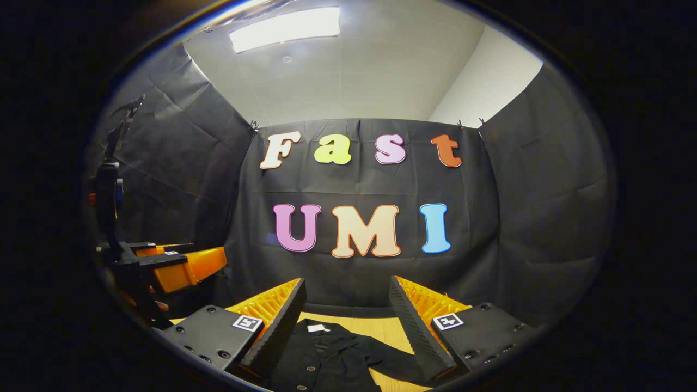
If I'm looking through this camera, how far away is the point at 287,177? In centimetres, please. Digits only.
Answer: 105.2
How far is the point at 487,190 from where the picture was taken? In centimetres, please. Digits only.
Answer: 84.8
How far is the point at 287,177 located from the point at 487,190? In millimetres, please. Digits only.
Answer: 1250
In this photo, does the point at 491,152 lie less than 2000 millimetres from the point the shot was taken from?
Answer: yes
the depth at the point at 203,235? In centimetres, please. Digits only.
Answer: 81.2
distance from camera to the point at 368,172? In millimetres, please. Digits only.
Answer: 996
